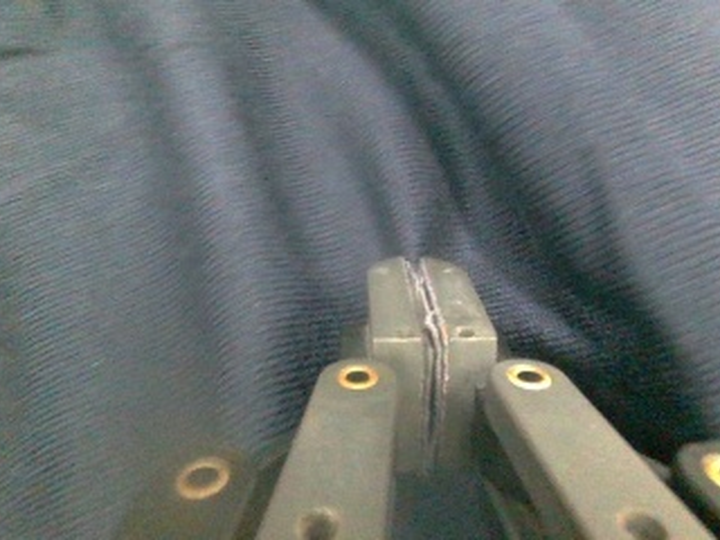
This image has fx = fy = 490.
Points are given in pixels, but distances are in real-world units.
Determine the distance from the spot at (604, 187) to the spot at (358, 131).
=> 64 mm
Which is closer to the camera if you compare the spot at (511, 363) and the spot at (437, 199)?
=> the spot at (511, 363)
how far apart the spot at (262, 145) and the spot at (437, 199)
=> 50 mm
